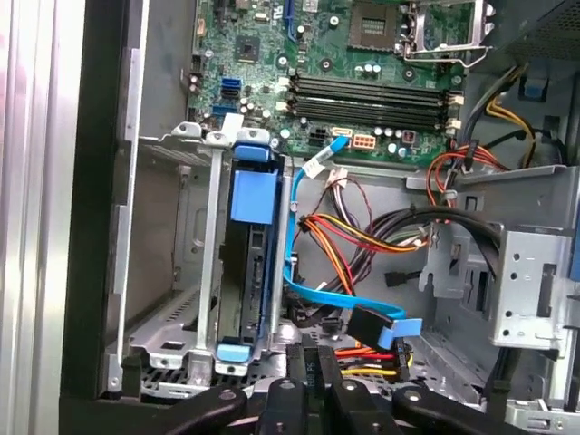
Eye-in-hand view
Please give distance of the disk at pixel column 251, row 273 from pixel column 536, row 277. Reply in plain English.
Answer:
Roughly 15.1 centimetres.
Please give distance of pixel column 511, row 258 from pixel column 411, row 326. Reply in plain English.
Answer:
Roughly 7.0 centimetres.
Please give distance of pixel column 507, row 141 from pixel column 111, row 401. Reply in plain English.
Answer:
Roughly 37.7 centimetres.
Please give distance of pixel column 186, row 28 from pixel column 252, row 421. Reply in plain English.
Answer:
Roughly 31.4 centimetres.
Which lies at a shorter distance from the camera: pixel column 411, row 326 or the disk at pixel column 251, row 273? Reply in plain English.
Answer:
Pixel column 411, row 326 sits closer.
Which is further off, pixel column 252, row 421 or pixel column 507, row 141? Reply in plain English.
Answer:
The more distant is pixel column 507, row 141.
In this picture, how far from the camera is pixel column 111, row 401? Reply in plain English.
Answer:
Roughly 17.8 centimetres from the viewpoint.
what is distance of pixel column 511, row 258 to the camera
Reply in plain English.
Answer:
Depth: 18.6 centimetres.
